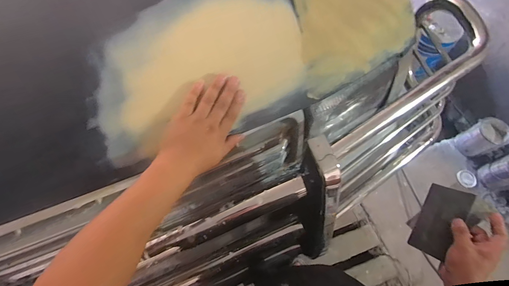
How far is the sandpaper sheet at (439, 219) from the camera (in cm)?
50.1
